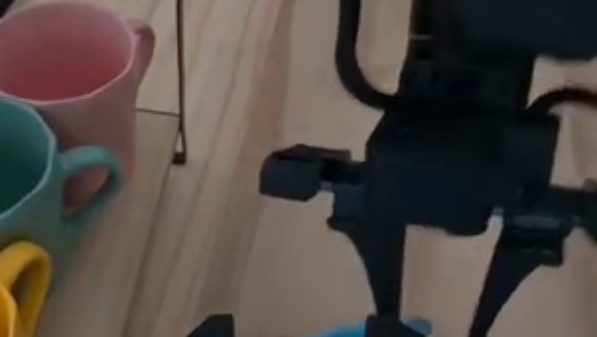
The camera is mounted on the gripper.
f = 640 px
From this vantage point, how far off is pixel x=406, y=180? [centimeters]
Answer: Around 24.7 cm.
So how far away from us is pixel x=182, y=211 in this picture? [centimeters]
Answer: Around 46.9 cm.
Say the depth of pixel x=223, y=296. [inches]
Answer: Around 16.8 in.
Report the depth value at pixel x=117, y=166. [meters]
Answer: Around 0.339 m.
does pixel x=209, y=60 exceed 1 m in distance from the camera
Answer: No.
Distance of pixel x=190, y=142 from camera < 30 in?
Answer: Yes.
